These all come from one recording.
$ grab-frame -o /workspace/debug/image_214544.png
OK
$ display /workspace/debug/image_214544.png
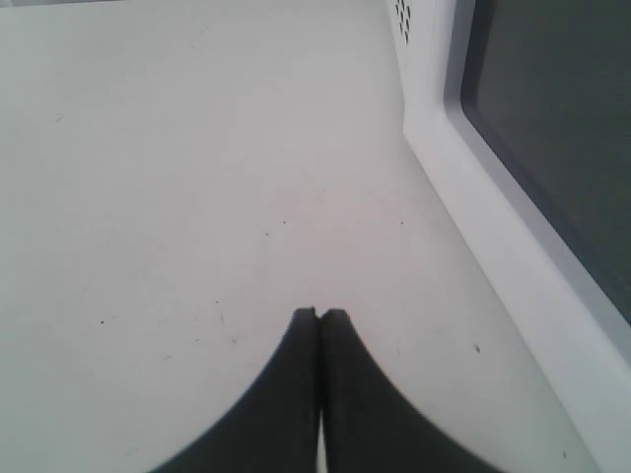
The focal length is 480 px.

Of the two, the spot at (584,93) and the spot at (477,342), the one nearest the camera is the spot at (584,93).
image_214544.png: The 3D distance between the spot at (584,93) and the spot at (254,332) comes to 8 inches.
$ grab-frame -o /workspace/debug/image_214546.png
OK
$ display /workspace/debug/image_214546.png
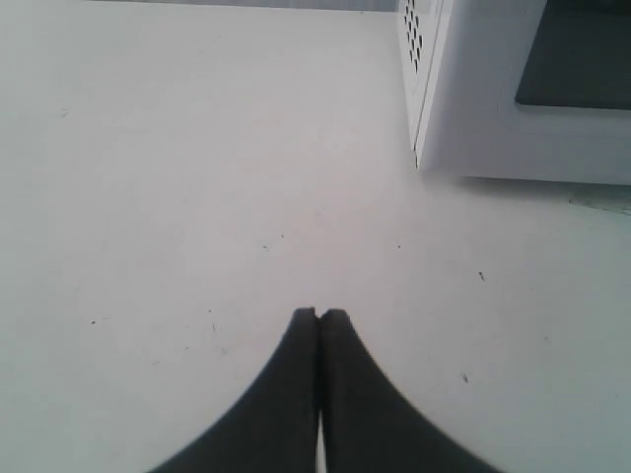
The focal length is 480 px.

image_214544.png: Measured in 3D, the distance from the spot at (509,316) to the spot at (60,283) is 11 inches.
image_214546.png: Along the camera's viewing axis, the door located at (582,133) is 13 inches out.
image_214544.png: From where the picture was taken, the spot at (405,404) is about 3 inches away.
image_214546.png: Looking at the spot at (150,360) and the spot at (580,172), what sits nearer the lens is the spot at (150,360).
